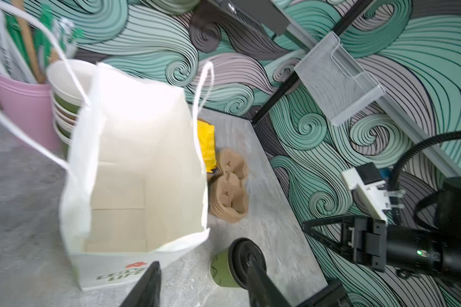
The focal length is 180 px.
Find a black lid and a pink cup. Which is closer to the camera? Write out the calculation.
Black lid: at (244, 252), depth ≈ 36.5 cm
Pink cup: at (25, 99), depth ≈ 29.0 cm
Depths: 29.0 < 36.5
Closer to the camera: pink cup
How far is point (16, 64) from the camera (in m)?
0.283
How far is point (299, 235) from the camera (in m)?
0.656
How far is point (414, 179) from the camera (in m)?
0.520
